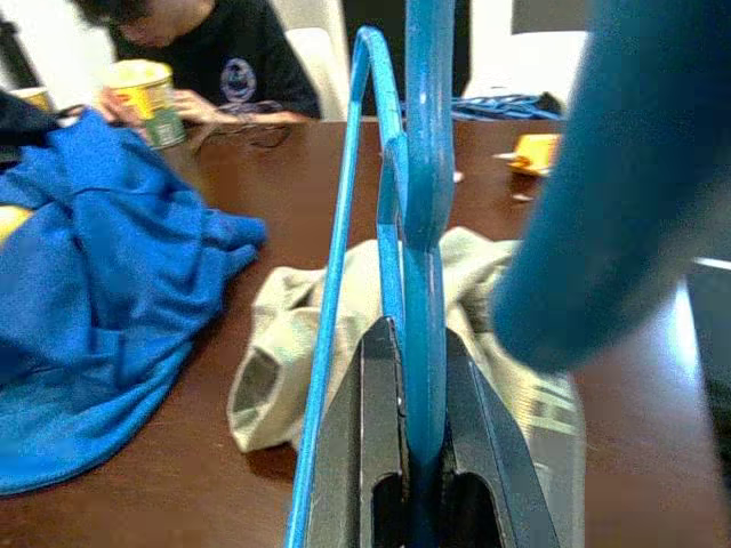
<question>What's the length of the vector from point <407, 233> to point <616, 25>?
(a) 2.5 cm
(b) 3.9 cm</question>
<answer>b</answer>
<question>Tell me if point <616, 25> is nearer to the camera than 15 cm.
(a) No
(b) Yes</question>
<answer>b</answer>
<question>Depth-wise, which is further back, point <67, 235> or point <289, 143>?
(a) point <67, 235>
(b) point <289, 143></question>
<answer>b</answer>
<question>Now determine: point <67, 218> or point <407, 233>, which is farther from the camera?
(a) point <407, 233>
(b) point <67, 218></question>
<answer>b</answer>
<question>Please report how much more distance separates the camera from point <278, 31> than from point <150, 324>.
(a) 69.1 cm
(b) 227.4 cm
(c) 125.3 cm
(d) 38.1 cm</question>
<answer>a</answer>
